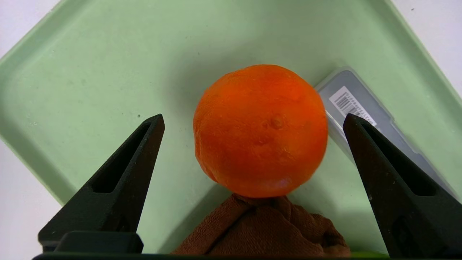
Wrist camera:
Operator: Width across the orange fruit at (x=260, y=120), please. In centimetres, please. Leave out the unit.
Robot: 6.5
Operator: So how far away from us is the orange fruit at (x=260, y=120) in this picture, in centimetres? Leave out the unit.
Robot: 10.1
